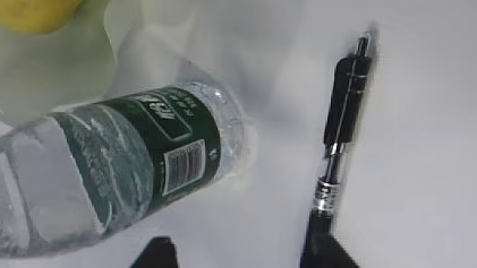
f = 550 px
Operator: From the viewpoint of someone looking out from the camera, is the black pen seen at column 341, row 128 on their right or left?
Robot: right
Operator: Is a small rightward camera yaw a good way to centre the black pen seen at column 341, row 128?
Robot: yes
